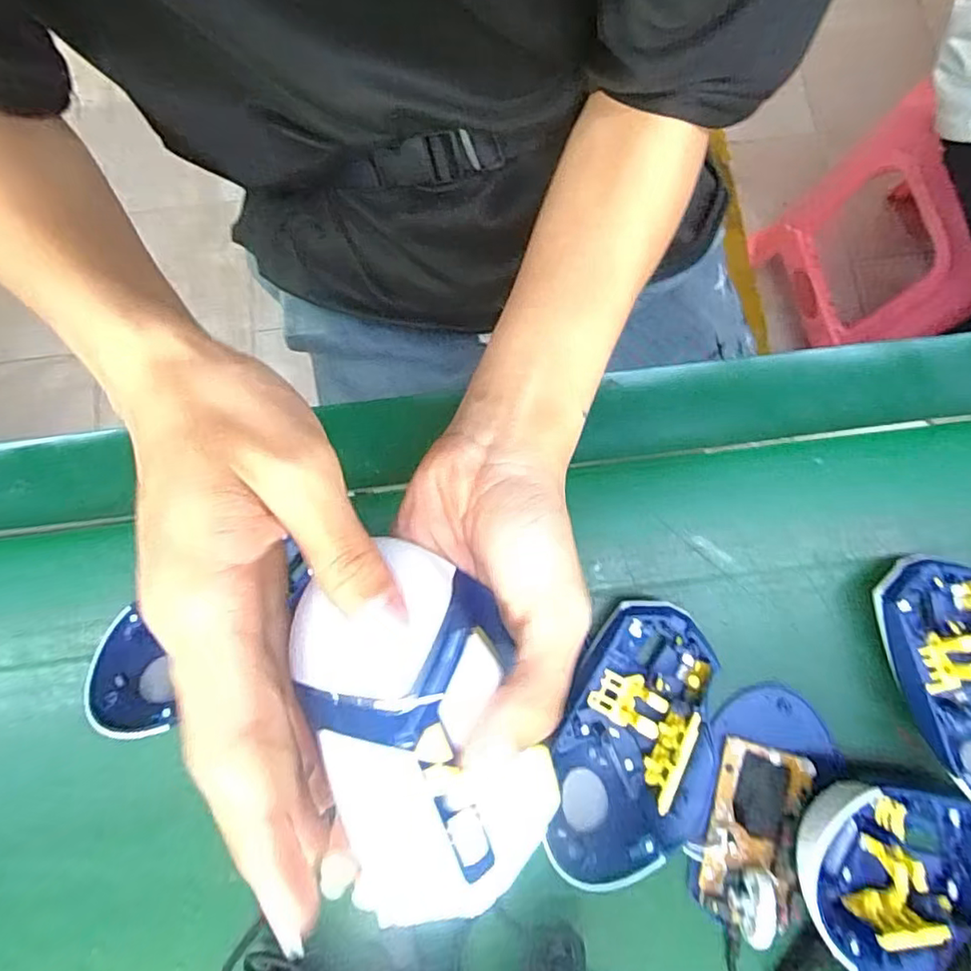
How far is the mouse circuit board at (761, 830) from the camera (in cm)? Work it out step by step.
Endpoints: (766, 746), (743, 943)
Physical size ≈ 9.5 cm
Size in the image = sqrt((766 - 743)^2 + (943 - 746)^2) = 198 px
Focal length ≈ 570 px
Depth = focal length * physical size / size in the image = 570 * 9.5 / 198 = 27.3 cm
